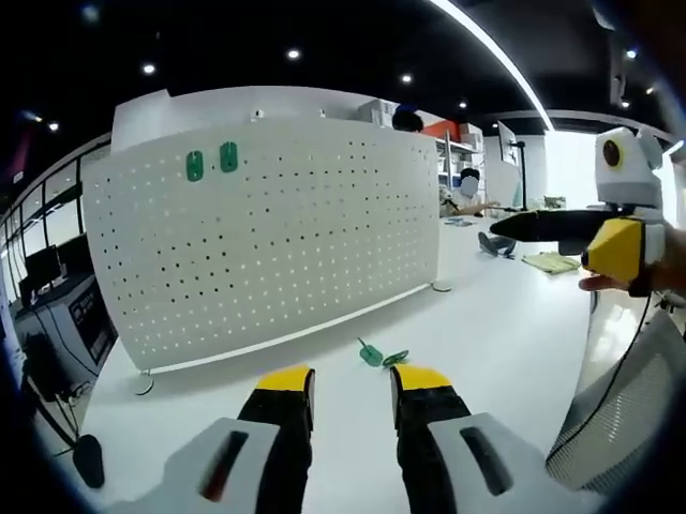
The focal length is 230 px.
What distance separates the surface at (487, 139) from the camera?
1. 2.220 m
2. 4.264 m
2
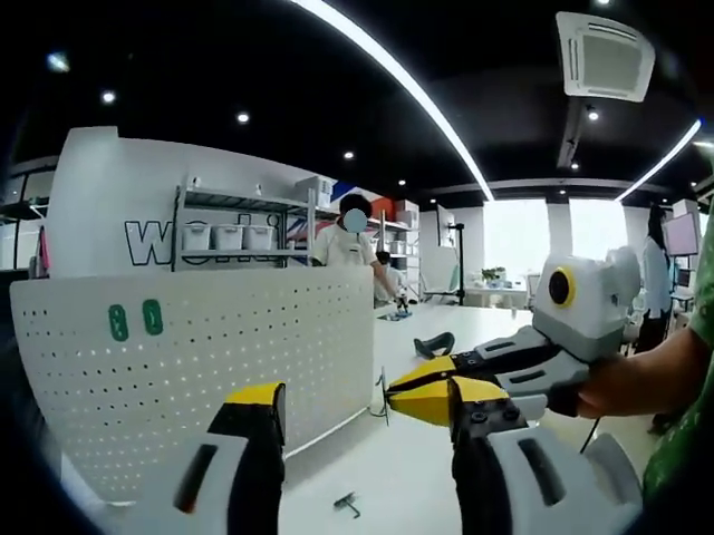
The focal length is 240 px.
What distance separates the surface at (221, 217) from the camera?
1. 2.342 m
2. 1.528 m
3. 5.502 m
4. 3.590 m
1
